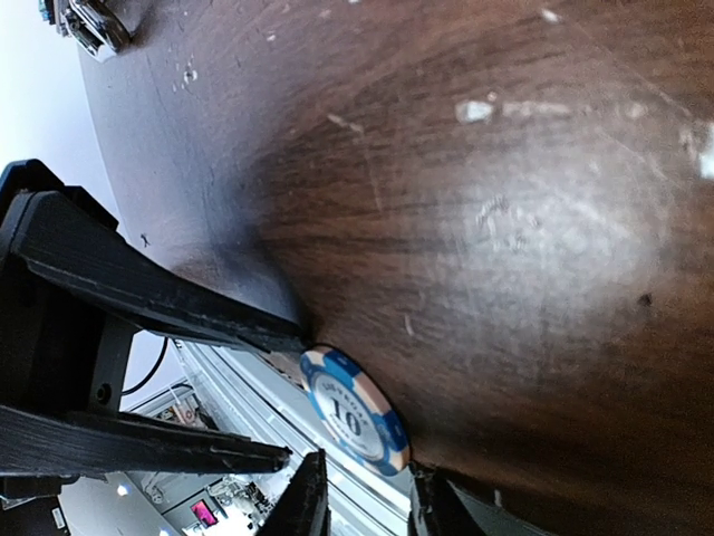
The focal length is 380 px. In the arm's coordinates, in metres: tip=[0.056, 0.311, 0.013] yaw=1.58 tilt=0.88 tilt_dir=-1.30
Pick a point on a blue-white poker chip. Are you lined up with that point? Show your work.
Blue-white poker chip: at (350, 404)
Going straight down, the gripper lands at: (371, 466)
Offset right in the image: about -0.008 m
Offset up in the image: about 0.022 m
Image right, in the arm's axes = (cos(yaw), sin(yaw)) = (cos(1.58), sin(1.58)) = (-0.009, 1.000)
Image up, in the arm's axes = (-sin(yaw), cos(yaw)) = (-1.000, -0.009)
Move = offset right * image right + offset up * image up = -0.008 * (-0.009, 1.000) + 0.022 * (-1.000, -0.009) = (-0.022, -0.008) m
Goal = tip + move = (0.056, 0.311) + (-0.022, -0.008) = (0.034, 0.303) m
Length of the move = sqrt((-0.022)^2 + (-0.008)^2) = 0.023 m
Lined up (within 0.02 m)? 0.023 >= 0.02, so no
